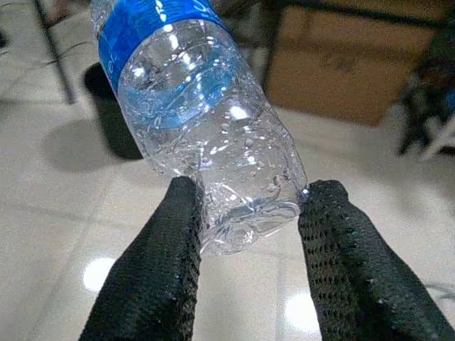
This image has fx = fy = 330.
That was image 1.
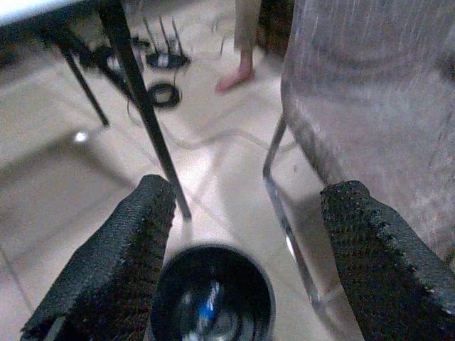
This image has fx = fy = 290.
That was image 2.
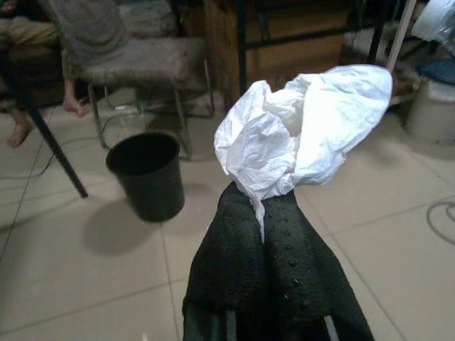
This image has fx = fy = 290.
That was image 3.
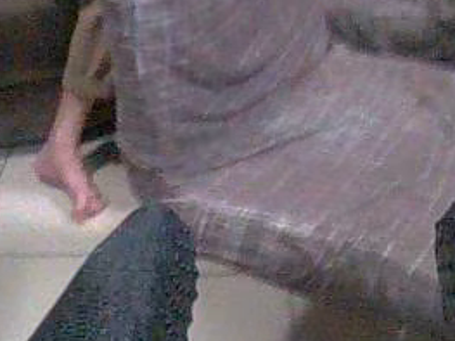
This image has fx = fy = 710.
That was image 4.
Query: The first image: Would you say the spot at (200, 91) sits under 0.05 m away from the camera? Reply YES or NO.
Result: NO
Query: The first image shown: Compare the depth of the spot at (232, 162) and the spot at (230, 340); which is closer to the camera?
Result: the spot at (232, 162)
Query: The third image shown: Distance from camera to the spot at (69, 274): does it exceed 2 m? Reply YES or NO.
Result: NO
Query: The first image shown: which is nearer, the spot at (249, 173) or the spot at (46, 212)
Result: the spot at (249, 173)
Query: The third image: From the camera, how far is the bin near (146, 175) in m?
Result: 0.876 m
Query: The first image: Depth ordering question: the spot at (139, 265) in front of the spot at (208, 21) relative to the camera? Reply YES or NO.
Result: YES
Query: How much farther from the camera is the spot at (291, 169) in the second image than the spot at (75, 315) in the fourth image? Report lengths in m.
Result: 0.947 m
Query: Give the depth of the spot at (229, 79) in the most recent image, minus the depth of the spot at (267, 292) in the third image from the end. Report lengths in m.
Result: 0.151 m
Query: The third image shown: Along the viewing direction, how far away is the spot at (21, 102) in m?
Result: 0.867 m
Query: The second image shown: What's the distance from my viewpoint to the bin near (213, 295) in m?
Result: 0.745 m
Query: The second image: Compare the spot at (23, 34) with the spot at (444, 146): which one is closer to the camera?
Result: the spot at (23, 34)
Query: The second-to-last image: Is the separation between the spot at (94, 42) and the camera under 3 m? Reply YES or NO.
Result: YES
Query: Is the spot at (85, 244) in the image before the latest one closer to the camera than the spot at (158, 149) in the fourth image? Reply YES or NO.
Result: NO
